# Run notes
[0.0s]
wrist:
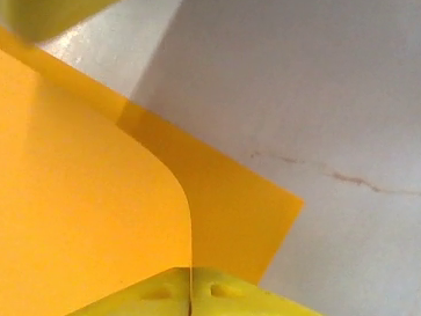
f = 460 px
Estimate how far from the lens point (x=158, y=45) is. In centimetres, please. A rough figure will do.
About 14 centimeters
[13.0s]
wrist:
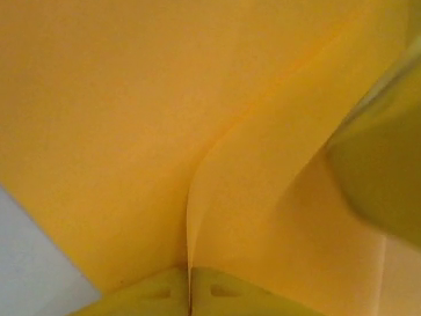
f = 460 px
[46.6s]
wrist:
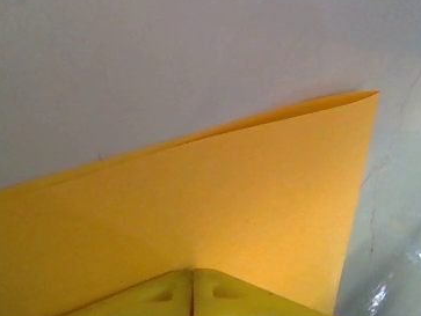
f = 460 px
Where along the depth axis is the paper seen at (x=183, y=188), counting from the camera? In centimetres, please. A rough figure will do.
About 8 centimeters
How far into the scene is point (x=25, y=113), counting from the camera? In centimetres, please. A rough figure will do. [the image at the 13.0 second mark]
About 8 centimeters
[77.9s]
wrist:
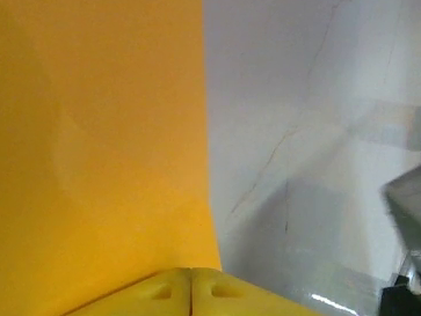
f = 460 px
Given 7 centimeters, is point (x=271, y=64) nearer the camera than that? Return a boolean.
False
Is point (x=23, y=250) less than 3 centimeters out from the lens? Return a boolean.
False
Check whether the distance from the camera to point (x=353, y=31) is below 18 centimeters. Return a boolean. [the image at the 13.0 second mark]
True
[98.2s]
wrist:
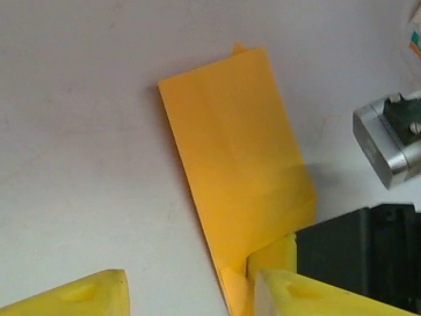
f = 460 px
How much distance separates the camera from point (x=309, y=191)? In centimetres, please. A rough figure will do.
About 30 centimeters
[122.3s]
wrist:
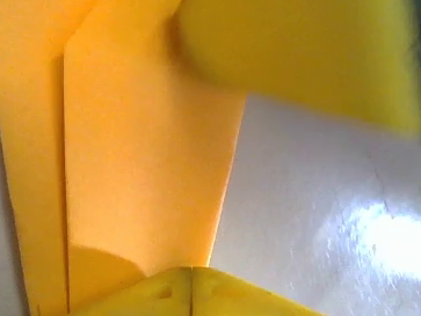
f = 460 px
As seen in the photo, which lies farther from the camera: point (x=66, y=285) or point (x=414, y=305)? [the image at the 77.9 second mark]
Point (x=414, y=305)
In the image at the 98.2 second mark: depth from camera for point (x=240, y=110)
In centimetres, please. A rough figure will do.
About 27 centimeters
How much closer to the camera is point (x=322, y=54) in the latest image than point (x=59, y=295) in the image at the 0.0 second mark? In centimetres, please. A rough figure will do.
8 centimeters
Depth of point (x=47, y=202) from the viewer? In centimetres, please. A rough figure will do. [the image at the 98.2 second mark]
About 19 centimeters
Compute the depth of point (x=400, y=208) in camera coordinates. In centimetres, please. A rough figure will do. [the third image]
About 17 centimeters
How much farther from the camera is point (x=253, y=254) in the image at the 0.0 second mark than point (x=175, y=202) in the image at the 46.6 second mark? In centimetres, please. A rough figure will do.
5 centimeters
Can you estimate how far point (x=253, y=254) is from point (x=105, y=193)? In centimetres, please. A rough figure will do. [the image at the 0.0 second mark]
About 5 centimeters
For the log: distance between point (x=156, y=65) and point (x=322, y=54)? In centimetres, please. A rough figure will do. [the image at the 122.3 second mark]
About 3 centimeters
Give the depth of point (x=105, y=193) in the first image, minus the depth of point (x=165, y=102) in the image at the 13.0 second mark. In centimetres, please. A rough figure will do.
5 centimeters
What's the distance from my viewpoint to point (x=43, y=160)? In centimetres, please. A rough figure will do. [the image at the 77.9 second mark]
About 6 centimeters
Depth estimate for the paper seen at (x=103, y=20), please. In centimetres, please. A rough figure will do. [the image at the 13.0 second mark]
About 9 centimeters
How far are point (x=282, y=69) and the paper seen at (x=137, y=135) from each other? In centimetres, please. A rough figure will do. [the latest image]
About 3 centimeters
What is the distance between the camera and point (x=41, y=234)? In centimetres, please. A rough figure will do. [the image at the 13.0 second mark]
About 9 centimeters
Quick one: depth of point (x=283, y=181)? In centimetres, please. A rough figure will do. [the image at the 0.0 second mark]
About 14 centimeters
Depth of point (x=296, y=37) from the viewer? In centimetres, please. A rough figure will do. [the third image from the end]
About 13 centimeters
